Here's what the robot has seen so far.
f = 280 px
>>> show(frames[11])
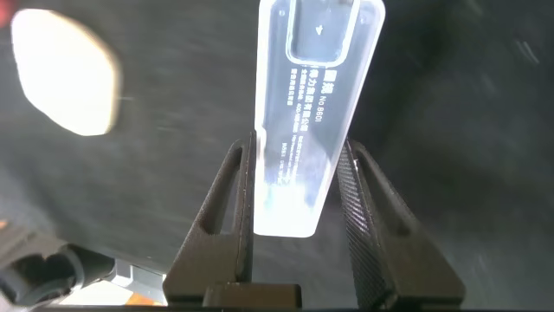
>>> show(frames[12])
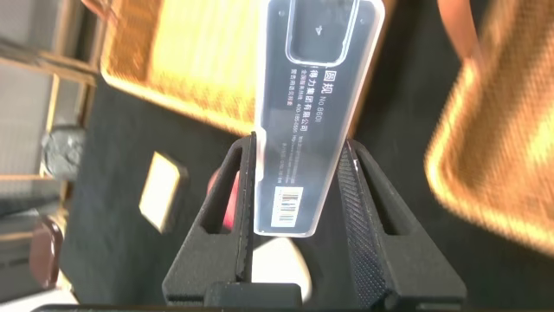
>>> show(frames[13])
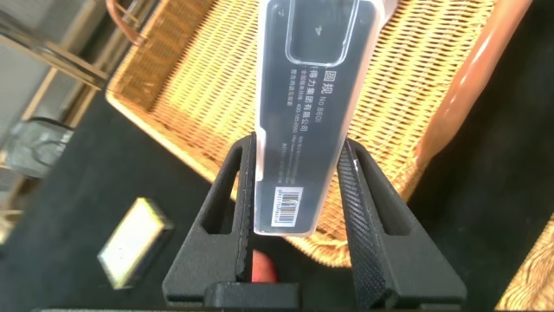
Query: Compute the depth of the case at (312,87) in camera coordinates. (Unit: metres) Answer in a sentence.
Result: It's 0.095 metres away.
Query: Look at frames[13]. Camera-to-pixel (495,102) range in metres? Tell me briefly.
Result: 0.230 metres, roughly.
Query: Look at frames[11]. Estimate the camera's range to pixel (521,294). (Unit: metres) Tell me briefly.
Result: Roughly 0.181 metres.
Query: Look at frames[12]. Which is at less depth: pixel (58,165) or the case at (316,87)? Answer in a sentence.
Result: That's the case at (316,87).
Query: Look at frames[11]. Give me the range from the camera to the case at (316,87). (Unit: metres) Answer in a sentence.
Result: I'd say 0.098 metres.
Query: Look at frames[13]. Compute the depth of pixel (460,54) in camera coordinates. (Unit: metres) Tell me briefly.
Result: 0.255 metres, roughly.
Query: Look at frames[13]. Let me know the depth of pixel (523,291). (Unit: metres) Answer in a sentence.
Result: It's 0.179 metres away.
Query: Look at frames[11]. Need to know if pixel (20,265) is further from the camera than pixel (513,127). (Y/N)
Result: Y
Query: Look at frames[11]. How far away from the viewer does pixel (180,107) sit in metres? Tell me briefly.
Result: 0.202 metres from the camera.
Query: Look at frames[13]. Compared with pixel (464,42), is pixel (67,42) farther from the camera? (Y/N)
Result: Y
